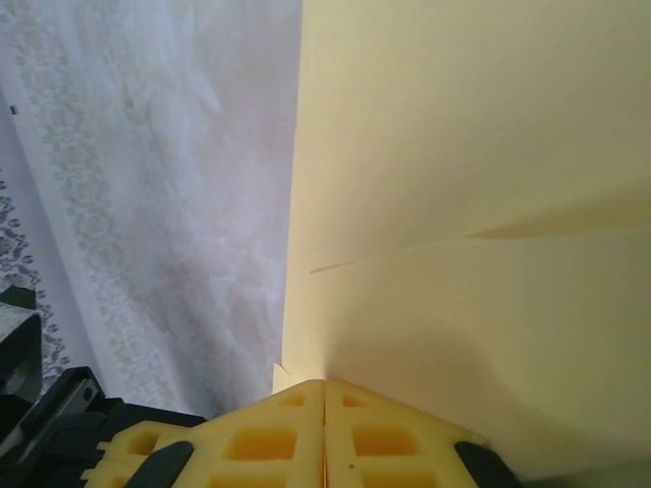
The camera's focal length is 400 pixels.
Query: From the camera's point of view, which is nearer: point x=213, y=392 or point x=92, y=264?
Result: point x=213, y=392
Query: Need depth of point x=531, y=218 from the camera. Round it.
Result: 0.05m
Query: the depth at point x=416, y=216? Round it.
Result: 0.06m
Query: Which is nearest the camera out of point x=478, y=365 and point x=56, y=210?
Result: point x=478, y=365
